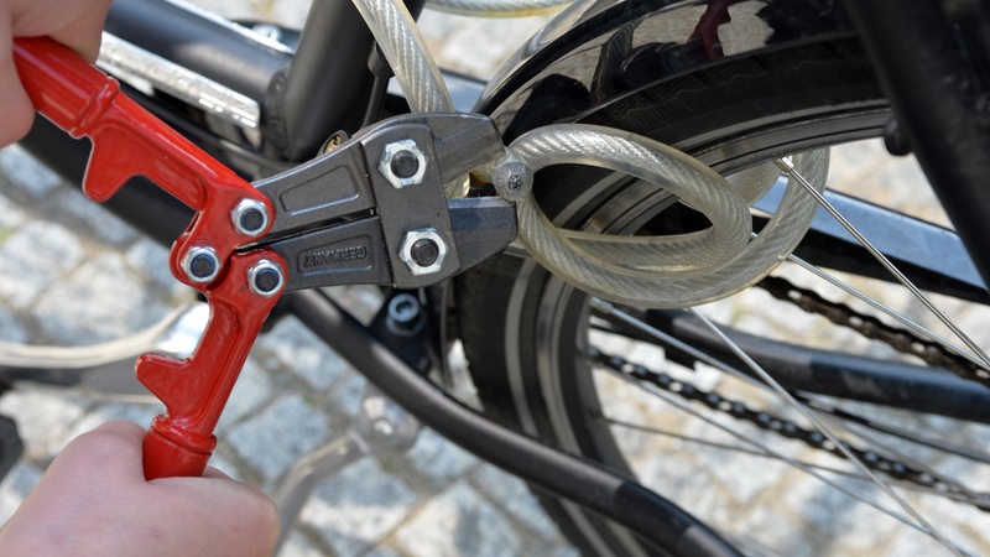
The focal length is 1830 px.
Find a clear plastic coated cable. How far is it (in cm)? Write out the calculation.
Position in the image: (656, 255)
Edge pixels: (500, 193), (800, 240)
Span in pixels = sqrt((800 - 500)^2 + (240 - 193)^2) = 304 px
Real span ≈ 11.8 cm
Distance from the camera = focal length * real span / span in pixels = 1830 * 11.8 / 304 = 71.0 cm
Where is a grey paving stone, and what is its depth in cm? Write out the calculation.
Position in the image: (98, 303)
Edge pixels: (35, 315), (154, 292)
Span in pixels = sqrt((154 - 35)^2 + (315 - 292)^2) = 121 px
Real span ≈ 8.5 cm
Distance from the camera = focal length * real span / span in pixels = 1830 * 8.5 / 121 = 128.6 cm
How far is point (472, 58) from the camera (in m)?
1.475
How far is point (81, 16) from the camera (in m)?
0.700
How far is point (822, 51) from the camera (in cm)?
66.4
